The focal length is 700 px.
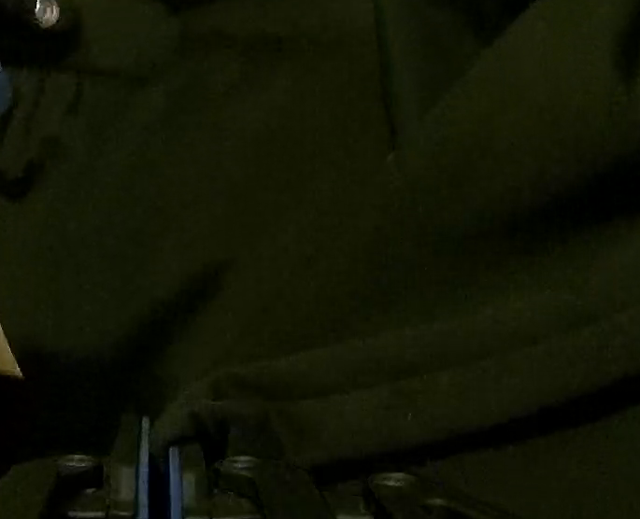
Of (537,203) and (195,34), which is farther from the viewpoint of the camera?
(195,34)

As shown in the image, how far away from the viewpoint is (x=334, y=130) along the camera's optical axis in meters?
0.234

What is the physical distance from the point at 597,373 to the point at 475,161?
6.7cm

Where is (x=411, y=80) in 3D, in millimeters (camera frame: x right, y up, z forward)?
(31, 57, 219)

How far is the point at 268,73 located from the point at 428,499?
0.195m

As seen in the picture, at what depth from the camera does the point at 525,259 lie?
171 millimetres

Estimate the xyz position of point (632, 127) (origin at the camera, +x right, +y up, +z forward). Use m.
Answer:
(0.089, 0.036, 0.179)

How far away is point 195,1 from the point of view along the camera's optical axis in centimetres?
27.6

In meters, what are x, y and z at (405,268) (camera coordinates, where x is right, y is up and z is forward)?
(0.022, -0.002, 0.173)

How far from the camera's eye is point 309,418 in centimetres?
15.6

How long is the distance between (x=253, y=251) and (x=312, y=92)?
0.067 m

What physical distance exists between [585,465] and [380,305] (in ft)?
0.209

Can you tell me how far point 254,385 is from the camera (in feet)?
0.530

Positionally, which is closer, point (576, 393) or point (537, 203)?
point (576, 393)

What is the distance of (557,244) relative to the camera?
0.173 m

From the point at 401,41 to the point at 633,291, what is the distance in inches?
4.53

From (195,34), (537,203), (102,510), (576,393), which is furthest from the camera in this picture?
(195,34)

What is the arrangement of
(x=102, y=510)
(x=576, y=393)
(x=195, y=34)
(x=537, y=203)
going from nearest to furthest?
(x=102, y=510) < (x=576, y=393) < (x=537, y=203) < (x=195, y=34)

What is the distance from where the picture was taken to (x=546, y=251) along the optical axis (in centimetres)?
17.2

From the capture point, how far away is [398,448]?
0.151 m

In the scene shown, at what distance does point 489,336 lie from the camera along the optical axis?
0.157 metres

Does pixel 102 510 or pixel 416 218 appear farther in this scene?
pixel 416 218

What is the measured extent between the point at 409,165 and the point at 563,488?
3.71 inches
